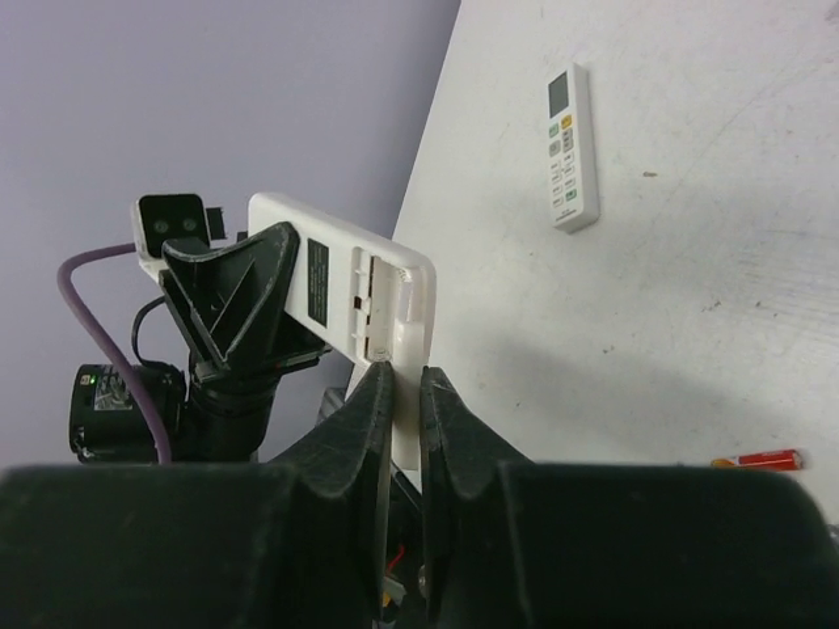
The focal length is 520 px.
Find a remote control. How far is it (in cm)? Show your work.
Position in the image: (572, 184)
Endpoints: (548, 150), (592, 147)
Size in pixels = √((592 − 548)² + (150 − 147)²) = 44 px
Actual size ≈ 3.6 cm
Depth = focal length × actual size / size in pixels = 520 × 3.6 / 44 = 42.5 cm
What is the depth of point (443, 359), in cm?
55.2
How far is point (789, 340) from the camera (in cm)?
27.2
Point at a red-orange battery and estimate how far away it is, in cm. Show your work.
Position in the image: (781, 459)
Endpoints: (713, 460), (802, 460)
Size in pixels = 802 − 713 = 89 px
Actual size ≈ 4.4 cm
Depth = focal length × actual size / size in pixels = 520 × 4.4 / 89 = 25.7 cm
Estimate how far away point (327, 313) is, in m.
0.218
